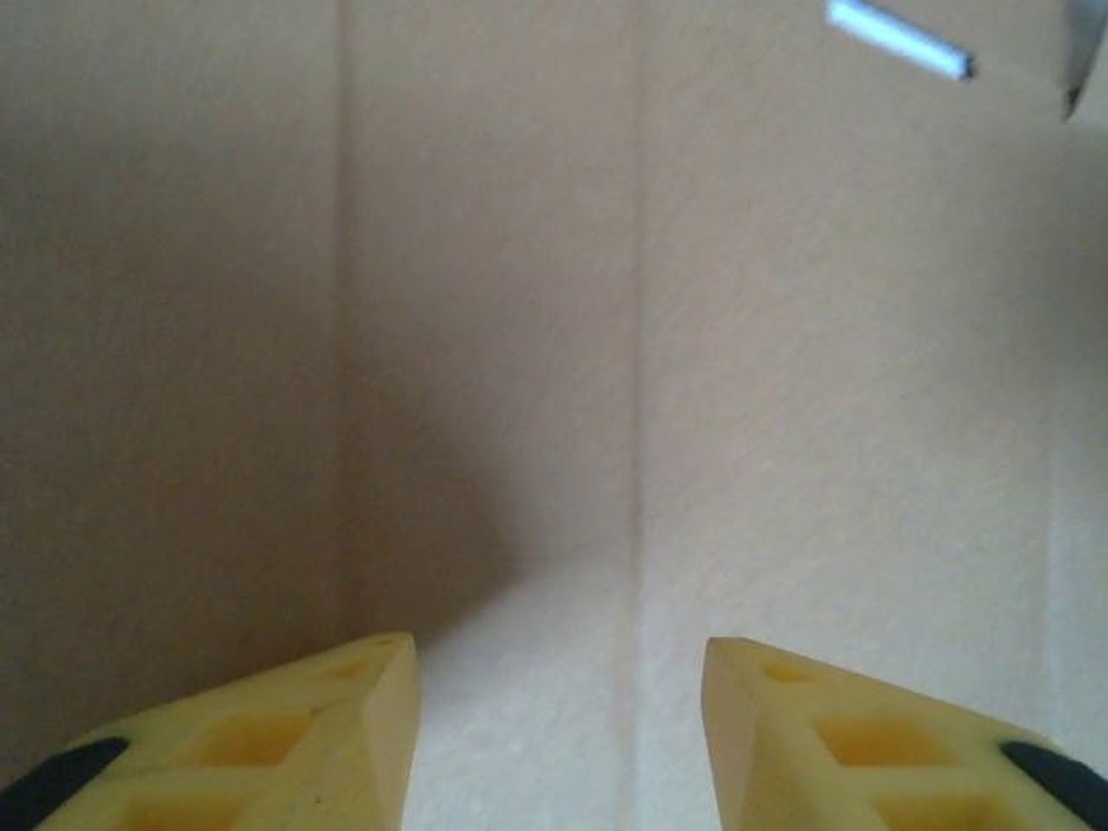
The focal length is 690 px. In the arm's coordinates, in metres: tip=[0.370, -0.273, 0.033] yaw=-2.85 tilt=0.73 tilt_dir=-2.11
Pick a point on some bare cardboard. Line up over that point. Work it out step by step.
Bare cardboard: pixel (693, 347)
Spot straight below the gripper: (490, 631)
Gap right in the image ≈ 0.043 m
Gap up in the image ≈ 0.048 m
Image right, in the arm's axes = (cos(yaw), sin(yaw)) = (cos(-2.85), sin(-2.85)) = (-0.958, -0.287)
Image up, in the arm's axes = (-sin(yaw), cos(yaw)) = (0.287, -0.958)
Move = gap right × image right + gap up × image up = 0.043 × (-0.958, -0.287) + 0.048 × (0.287, -0.958) = (-0.027, -0.058) m
Target = tip + move = (0.370, -0.273) + (-0.027, -0.058) = (0.343, -0.331) m
Distance to move = √((-0.027)² + (-0.058)²) = 0.064 m
Lined up already (within 0.02 m)? 0.064 ≥ 0.02, so no
